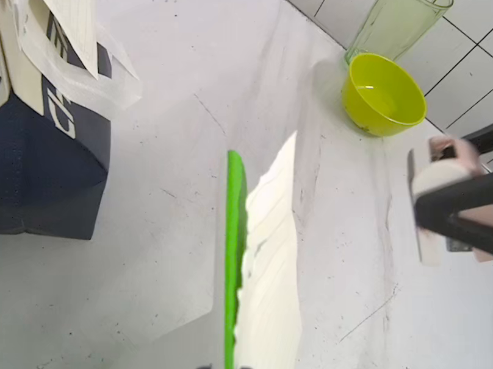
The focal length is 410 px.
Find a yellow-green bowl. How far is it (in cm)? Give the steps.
Pixel: (391, 91)
Endpoints: (349, 65), (410, 126)
Span in the image = √((410 − 349)² + (126 − 65)²) = 86 px
Actual span ≈ 10.9 cm
Distance = focal length × actual span ÷ span in the image = 410 × 10.9 ÷ 86 = 52.0 cm
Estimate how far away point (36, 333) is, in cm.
29.5
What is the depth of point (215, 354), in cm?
7.7
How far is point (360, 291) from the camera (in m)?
0.408
